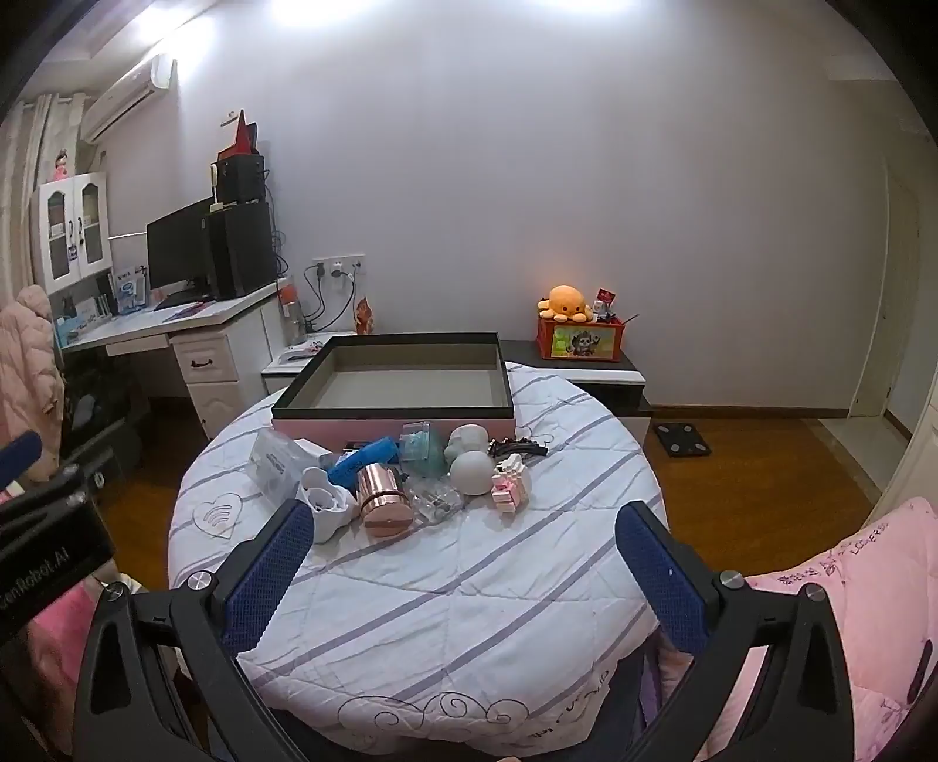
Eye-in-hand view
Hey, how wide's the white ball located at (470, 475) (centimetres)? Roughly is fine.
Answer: 4 cm.
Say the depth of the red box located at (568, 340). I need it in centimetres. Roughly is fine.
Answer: 134 cm.
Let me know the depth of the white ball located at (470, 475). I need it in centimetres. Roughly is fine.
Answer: 34 cm.
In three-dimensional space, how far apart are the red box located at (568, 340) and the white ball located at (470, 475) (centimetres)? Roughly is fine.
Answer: 112 cm.
